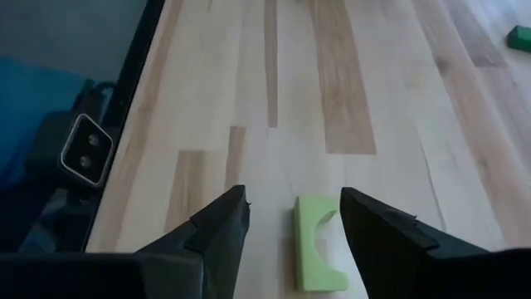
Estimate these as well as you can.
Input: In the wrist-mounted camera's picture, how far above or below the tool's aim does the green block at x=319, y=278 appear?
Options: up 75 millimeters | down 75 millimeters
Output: down 75 millimeters
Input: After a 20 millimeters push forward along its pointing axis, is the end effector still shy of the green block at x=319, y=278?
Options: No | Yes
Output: Yes
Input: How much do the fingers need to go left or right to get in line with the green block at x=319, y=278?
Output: Right 20 millimeters.
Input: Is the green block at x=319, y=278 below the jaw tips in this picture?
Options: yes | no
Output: yes
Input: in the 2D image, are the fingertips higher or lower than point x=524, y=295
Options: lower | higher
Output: higher
